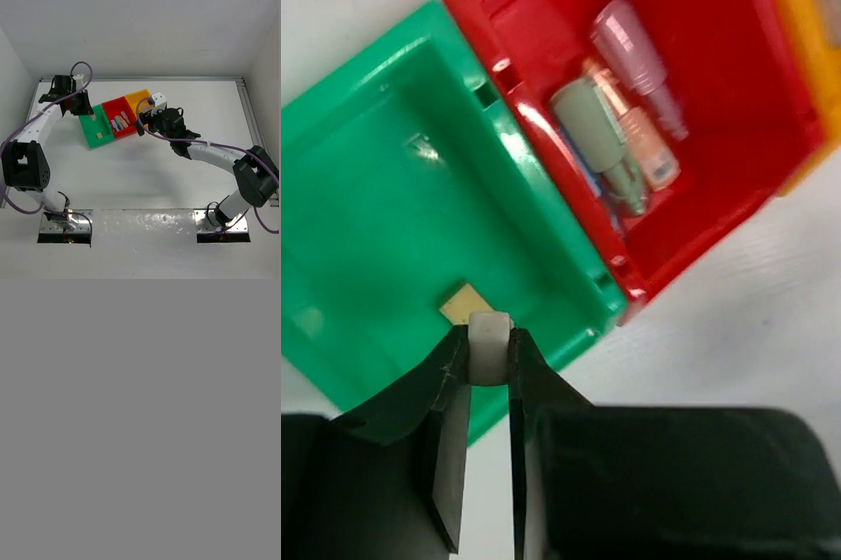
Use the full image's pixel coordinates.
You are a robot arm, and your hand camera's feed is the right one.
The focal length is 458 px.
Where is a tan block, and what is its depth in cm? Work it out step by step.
Position in the image: (467, 304)
Edges: (451, 322), (480, 295)
Span in the image = √((480 − 451)² + (322 − 295)²) = 40 px
Actual span ≈ 2.1 cm
Distance = focal length × actual span / span in the image = 458 × 2.1 / 40 = 24.0 cm
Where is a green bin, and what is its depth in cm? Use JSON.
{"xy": [342, 233], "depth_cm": 23.0}
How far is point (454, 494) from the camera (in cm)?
10.0
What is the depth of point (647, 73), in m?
0.239
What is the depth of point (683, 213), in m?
0.263
